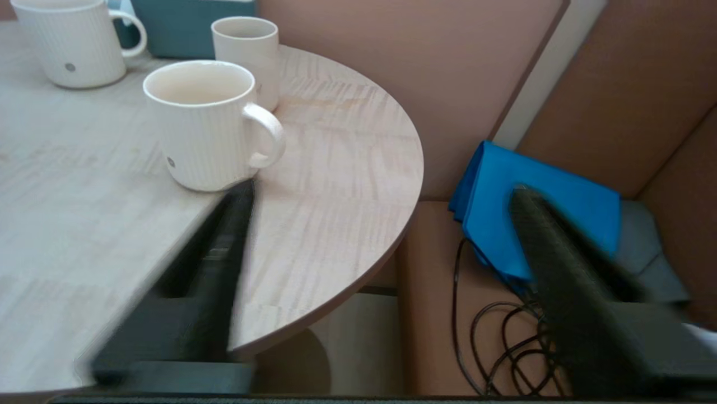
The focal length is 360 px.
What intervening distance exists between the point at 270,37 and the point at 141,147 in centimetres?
18.2

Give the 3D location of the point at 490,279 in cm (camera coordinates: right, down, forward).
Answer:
(23.6, 13.5, 65.0)

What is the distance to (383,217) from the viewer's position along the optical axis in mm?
334

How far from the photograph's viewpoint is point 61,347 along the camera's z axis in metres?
0.228

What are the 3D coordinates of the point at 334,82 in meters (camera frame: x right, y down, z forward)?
(-0.037, -0.182, 0.542)

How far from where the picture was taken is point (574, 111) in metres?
0.633

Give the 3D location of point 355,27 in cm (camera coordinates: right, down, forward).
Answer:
(-0.6, -31.0, 63.1)

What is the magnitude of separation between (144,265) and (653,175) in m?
0.850

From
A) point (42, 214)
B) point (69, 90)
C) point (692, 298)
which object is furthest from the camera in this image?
point (692, 298)

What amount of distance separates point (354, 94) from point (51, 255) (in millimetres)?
388

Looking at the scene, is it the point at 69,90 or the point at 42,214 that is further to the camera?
the point at 69,90

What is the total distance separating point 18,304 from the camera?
0.811ft

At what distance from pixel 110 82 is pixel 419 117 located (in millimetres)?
531

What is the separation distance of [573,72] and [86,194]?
0.706m

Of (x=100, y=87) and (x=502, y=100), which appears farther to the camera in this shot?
(x=502, y=100)

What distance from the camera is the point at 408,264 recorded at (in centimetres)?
67.9

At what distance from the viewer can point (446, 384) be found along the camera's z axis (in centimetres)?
50.7

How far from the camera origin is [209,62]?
33.5cm

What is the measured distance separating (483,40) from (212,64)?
1.601 feet

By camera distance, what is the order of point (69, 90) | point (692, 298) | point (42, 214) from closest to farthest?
point (42, 214), point (69, 90), point (692, 298)

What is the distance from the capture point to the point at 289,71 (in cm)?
54.9

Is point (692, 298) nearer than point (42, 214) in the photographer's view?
No

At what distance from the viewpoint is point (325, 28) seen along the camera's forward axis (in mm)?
637
